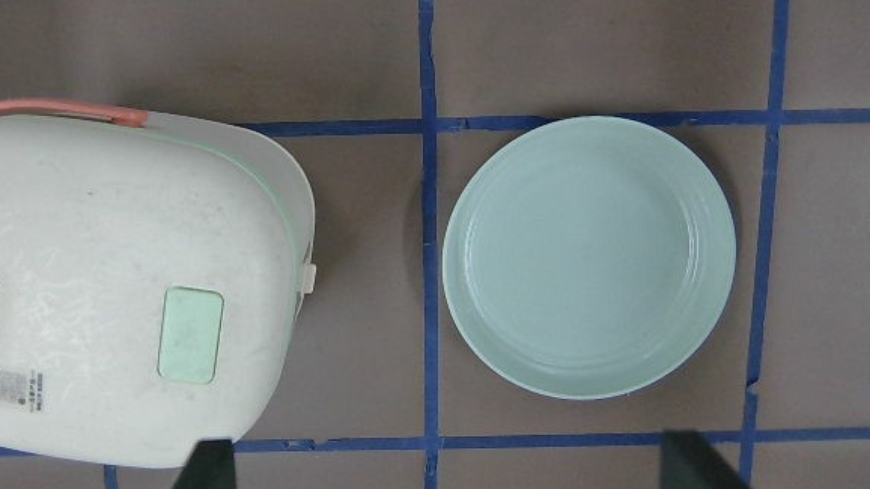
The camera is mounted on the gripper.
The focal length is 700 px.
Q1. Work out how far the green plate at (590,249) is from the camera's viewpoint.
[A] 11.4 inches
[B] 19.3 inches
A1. B

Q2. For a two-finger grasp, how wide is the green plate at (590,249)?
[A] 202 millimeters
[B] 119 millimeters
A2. A

